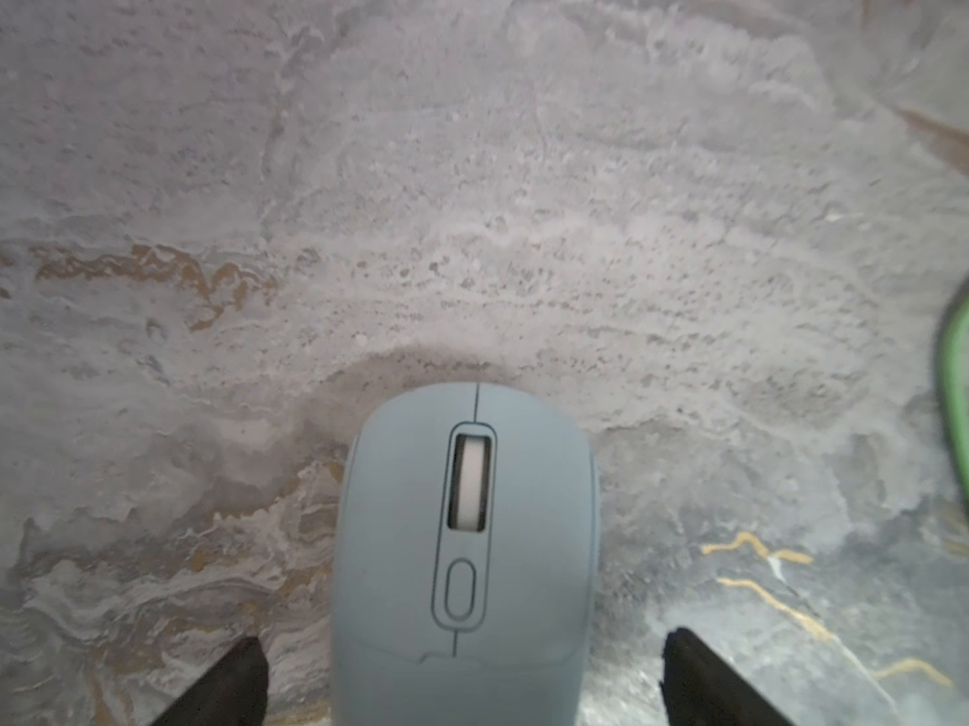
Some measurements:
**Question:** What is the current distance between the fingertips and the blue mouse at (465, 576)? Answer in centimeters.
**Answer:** Around 2.2 centimeters to the blue mouse at (465, 576).

